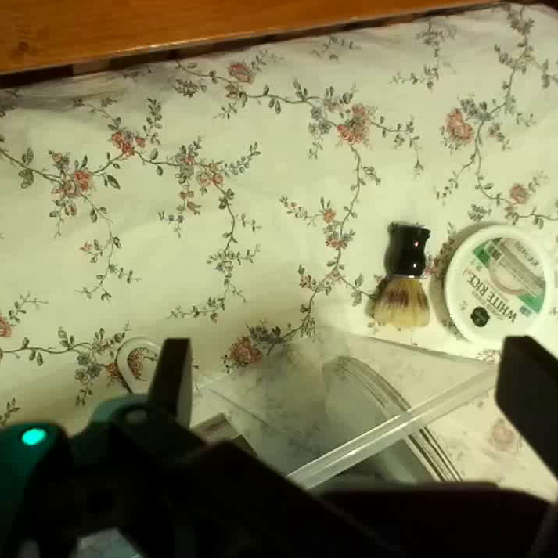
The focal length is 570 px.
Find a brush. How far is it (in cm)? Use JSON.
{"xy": [402, 304], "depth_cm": 58.4}
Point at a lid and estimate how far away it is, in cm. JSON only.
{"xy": [499, 290], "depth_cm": 61.9}
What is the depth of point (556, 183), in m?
0.649
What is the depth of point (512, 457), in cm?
67.0
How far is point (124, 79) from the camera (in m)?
0.516
